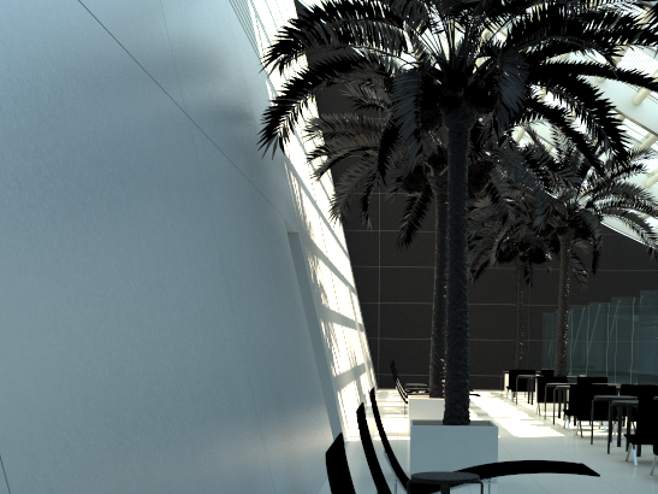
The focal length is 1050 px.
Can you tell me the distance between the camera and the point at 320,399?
44.9 feet

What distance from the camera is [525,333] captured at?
36.6 m

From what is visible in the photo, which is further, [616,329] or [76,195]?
[616,329]

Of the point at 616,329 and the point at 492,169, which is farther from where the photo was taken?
the point at 616,329

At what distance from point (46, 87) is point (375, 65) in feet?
26.1

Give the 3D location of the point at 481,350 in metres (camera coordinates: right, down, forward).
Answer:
(5.31, 3.49, 36.64)

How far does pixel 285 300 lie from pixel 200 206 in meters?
4.49

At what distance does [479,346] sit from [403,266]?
12.5 ft

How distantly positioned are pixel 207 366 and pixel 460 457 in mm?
5770

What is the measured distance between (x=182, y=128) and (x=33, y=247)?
4.06 meters

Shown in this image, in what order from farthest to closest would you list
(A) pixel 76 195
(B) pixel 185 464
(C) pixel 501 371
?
(C) pixel 501 371
(B) pixel 185 464
(A) pixel 76 195

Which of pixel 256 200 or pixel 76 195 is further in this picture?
pixel 256 200

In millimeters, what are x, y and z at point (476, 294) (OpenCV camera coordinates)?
(5126, 1582, 36830)

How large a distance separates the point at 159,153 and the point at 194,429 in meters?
1.87

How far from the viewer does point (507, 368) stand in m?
36.5

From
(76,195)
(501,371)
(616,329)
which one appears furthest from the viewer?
(501,371)

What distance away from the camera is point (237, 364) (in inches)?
304

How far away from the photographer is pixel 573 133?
44.1 ft

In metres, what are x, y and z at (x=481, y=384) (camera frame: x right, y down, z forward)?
(5.32, 4.70, 36.54)

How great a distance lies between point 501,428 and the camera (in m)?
19.5

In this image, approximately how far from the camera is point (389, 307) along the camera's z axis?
37.0 metres

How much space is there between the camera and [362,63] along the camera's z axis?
12.5m

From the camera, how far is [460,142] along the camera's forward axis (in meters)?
12.5
